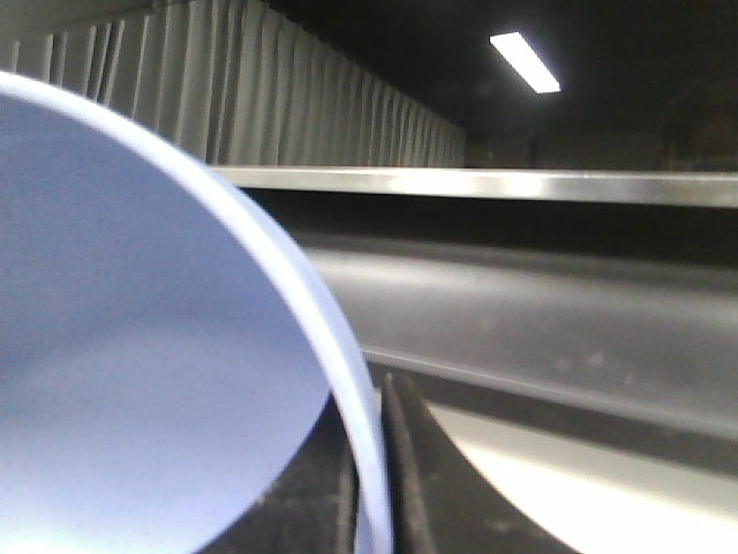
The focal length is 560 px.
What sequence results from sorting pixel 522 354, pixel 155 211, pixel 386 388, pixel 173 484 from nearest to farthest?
pixel 386 388 → pixel 155 211 → pixel 173 484 → pixel 522 354

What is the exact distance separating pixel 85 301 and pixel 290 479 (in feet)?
0.314

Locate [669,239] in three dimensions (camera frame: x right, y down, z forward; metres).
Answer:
(0.158, -0.014, 0.304)

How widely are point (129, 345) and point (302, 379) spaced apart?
0.161 ft

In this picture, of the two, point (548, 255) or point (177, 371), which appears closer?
point (177, 371)

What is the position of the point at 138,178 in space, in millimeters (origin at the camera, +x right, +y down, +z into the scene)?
(-50, -18, 121)

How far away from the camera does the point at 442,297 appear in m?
0.355

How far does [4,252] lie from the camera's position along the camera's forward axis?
0.135 metres

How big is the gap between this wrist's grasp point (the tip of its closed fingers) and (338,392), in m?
0.036

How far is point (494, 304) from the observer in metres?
0.339

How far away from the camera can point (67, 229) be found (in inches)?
5.29

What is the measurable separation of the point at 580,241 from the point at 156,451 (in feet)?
0.845

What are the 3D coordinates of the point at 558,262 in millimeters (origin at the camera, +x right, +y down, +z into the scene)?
(109, -1, 332)

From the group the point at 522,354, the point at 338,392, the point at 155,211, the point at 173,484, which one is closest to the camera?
the point at 338,392

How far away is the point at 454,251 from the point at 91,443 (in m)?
0.253

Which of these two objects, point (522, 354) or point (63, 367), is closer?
point (63, 367)

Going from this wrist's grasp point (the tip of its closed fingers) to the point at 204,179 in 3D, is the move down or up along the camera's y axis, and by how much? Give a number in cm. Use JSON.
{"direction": "up", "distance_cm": 4.5}

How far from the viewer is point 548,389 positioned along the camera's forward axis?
0.312 m

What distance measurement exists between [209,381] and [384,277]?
238 mm

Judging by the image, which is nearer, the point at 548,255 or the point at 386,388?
the point at 386,388

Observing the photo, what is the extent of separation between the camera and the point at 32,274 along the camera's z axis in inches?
5.53

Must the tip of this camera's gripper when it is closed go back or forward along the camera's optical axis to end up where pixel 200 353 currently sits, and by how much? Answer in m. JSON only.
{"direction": "forward", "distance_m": 0.029}

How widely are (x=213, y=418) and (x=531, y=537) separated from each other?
0.103 metres

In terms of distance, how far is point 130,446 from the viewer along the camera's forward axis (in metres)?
0.150

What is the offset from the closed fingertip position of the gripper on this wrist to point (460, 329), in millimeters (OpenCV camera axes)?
(53, 7, 227)

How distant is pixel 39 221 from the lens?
5.18 inches

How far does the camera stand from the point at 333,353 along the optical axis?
0.084 m
